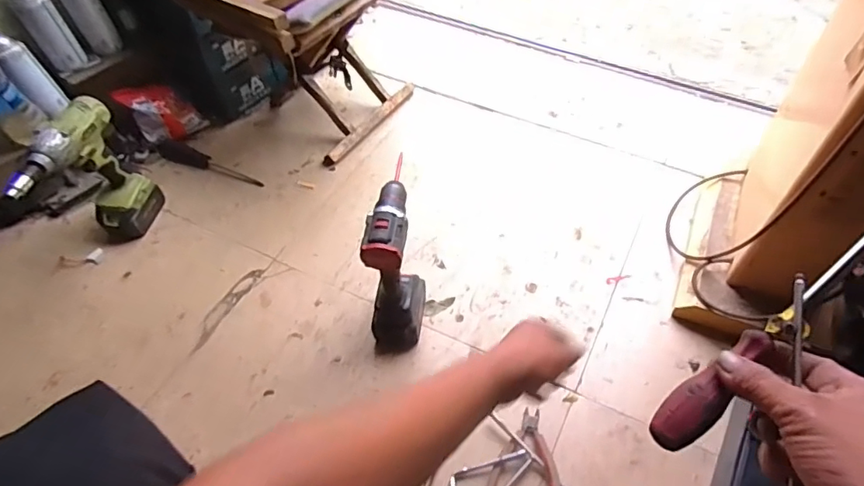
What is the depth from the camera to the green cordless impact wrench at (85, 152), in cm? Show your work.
Opposite edges: (33, 138), (159, 214)
True size across the view ~ 26.3 cm
Size in pixels = sqrt((159 - 33)**2 + (214 - 138)**2) = 147 px
Focal length ~ 510 px
Depth = focal length * true size / size in pixels = 510 * 26.3 / 147 = 91.2 cm
